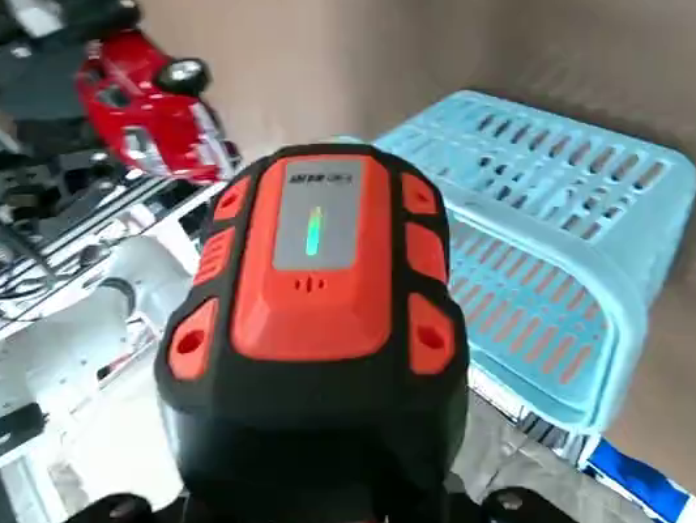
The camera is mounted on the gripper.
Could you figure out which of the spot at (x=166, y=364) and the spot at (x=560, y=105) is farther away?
Of the spot at (x=166, y=364) and the spot at (x=560, y=105), the one farther from the camera is the spot at (x=560, y=105).
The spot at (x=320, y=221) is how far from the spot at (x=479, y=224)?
As the crow flies, the spot at (x=479, y=224) to the spot at (x=320, y=221) is 236 millimeters.
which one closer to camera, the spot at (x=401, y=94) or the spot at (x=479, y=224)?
Of the spot at (x=401, y=94) and the spot at (x=479, y=224), the shallower in depth is the spot at (x=479, y=224).
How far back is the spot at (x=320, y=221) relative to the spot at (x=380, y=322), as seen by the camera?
The range offset of the spot at (x=320, y=221) beyond the spot at (x=380, y=322) is 23 millimeters.
